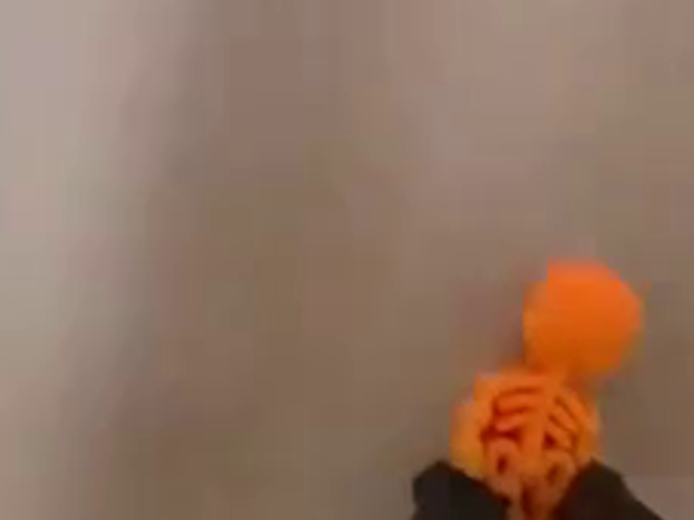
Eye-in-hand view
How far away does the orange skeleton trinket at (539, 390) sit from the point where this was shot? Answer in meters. The orange skeleton trinket at (539, 390) sits about 0.099 m away.
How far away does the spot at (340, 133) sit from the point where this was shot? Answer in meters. The spot at (340, 133) sits about 0.103 m away.
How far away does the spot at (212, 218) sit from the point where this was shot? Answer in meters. The spot at (212, 218) sits about 0.103 m away.
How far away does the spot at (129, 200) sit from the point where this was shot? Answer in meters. The spot at (129, 200) sits about 0.103 m away.
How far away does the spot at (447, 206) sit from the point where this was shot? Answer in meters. The spot at (447, 206) sits about 0.104 m away.
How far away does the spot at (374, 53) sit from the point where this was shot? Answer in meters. The spot at (374, 53) sits about 0.103 m away.
